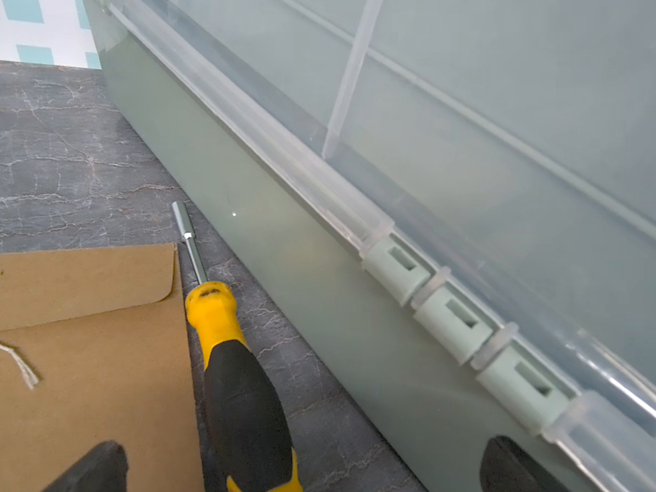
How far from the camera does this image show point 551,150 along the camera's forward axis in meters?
0.106

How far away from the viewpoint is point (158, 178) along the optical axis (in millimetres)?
281

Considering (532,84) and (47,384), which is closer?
(532,84)

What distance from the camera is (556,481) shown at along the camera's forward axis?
82 mm

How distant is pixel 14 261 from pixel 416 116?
0.226 m

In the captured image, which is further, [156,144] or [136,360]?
[156,144]

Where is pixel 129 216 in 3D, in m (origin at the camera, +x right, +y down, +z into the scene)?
(-0.139, -0.019, 0.247)

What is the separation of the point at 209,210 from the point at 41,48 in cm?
28.5

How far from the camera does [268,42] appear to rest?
0.160 meters

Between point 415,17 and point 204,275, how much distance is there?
166mm

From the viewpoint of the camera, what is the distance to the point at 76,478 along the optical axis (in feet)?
0.244

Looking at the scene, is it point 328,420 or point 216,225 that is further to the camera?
point 216,225

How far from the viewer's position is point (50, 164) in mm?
266

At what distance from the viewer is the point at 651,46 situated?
91 mm

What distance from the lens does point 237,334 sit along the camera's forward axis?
0.180 m

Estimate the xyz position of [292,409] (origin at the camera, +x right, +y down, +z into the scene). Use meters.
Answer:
(-0.019, 0.081, 0.190)

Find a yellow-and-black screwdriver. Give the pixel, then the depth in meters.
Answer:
[240,389], 0.154 meters

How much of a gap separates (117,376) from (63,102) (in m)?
0.273
